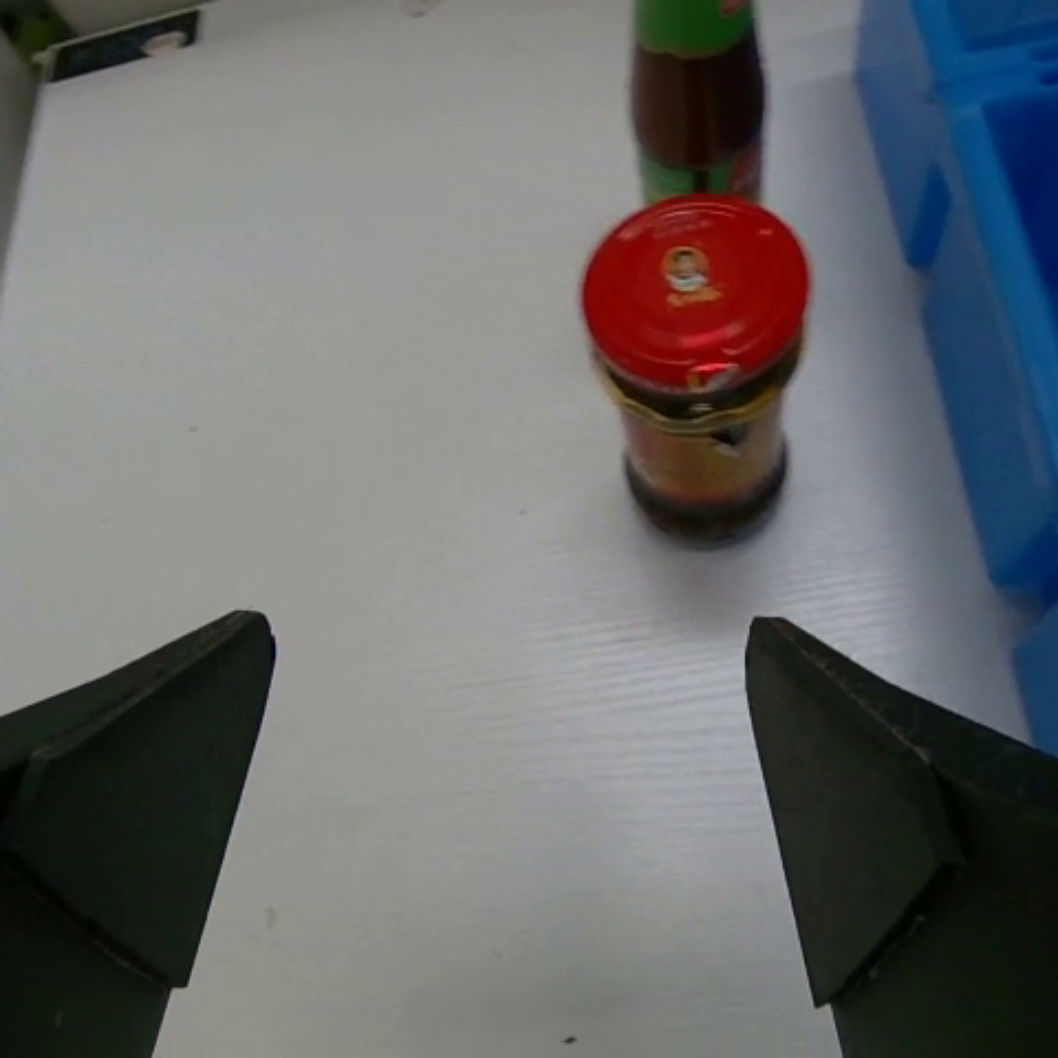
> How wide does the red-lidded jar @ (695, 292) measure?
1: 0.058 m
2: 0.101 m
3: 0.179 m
1
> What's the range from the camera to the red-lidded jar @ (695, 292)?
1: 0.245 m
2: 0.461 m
1
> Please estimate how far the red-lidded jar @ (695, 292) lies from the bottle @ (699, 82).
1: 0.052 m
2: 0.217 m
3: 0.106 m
3
